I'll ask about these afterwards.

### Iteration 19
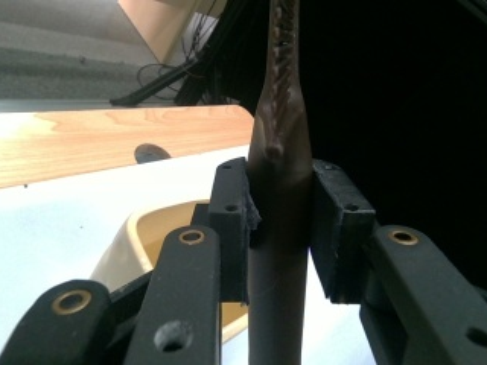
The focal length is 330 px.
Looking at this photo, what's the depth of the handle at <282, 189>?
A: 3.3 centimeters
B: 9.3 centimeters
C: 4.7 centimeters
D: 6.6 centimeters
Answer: B: 9.3 centimeters
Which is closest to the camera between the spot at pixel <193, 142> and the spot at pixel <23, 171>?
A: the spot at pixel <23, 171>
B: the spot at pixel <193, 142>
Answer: A: the spot at pixel <23, 171>

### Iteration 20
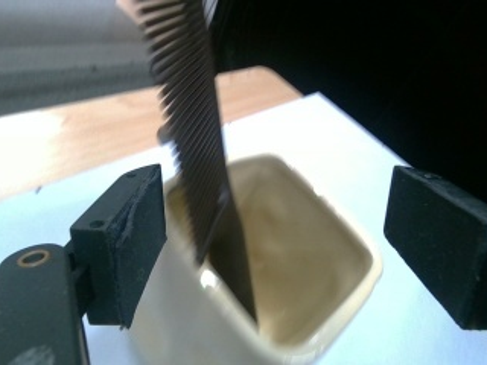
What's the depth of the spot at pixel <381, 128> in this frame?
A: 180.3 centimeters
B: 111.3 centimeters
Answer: B: 111.3 centimeters
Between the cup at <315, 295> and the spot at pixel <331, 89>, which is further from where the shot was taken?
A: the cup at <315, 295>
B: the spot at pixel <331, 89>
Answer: B: the spot at pixel <331, 89>
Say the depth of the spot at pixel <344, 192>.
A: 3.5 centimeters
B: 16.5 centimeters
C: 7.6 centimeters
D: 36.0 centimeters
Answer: D: 36.0 centimeters
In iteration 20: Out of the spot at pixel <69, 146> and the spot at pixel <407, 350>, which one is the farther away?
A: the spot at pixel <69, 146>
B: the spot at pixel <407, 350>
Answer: A: the spot at pixel <69, 146>
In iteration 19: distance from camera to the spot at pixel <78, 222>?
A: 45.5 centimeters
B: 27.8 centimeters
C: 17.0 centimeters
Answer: B: 27.8 centimeters
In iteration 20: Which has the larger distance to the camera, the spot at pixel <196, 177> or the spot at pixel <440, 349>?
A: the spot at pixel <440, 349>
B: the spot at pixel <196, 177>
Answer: A: the spot at pixel <440, 349>
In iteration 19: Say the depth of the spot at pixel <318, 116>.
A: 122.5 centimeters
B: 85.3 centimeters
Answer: A: 122.5 centimeters
